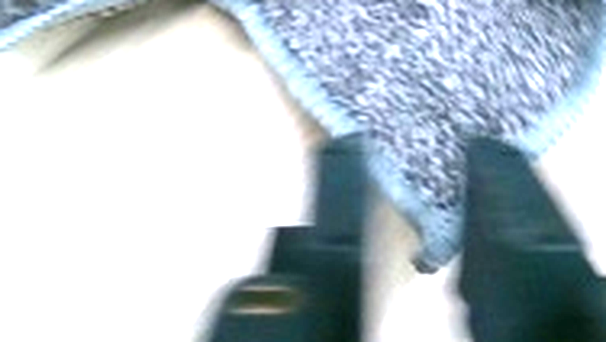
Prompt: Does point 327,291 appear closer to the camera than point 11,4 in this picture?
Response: yep

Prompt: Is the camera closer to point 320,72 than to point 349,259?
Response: nope

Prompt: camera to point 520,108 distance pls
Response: approximately 0.139 m

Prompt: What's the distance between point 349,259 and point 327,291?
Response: approximately 0.004 m

